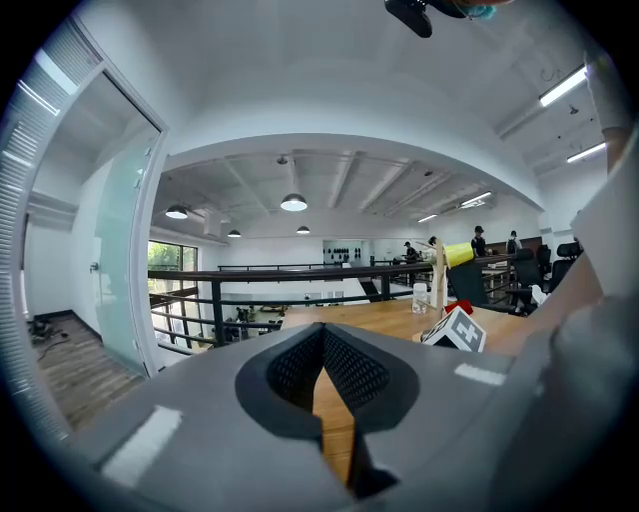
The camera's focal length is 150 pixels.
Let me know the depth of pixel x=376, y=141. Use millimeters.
1169 mm

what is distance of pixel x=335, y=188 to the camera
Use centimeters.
493.0 cm

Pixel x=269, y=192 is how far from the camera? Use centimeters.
482.7 cm

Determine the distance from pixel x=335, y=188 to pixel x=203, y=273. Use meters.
4.782 m

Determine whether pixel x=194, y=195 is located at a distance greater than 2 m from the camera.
yes

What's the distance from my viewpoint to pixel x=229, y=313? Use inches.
254.6 in

